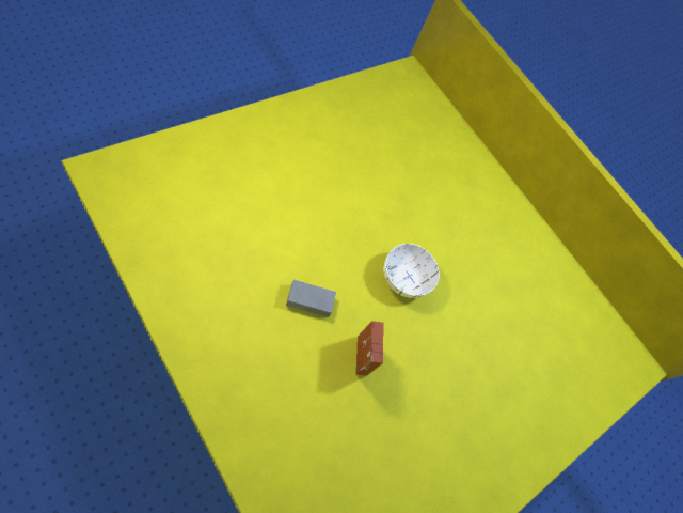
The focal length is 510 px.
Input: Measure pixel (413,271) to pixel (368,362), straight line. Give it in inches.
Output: 10.8 inches
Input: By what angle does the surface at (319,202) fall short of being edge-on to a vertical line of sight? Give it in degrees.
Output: 90 deg
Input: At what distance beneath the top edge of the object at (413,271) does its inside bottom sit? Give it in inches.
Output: 1.8 inches
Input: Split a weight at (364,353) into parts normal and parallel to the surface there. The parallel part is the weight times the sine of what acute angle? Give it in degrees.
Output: 90 deg
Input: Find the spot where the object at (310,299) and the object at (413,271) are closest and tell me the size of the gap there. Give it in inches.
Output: 4.3 inches
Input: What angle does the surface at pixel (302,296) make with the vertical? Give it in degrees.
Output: 90 deg
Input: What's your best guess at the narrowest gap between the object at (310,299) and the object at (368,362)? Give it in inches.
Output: 2.7 inches
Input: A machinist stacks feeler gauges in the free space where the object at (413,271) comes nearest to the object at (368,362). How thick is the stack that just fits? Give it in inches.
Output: 4.1 inches
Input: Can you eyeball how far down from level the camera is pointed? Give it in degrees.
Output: 60 deg
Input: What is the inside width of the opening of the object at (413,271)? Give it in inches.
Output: 4.5 inches
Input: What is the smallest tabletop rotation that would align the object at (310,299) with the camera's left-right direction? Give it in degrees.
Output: 12 deg
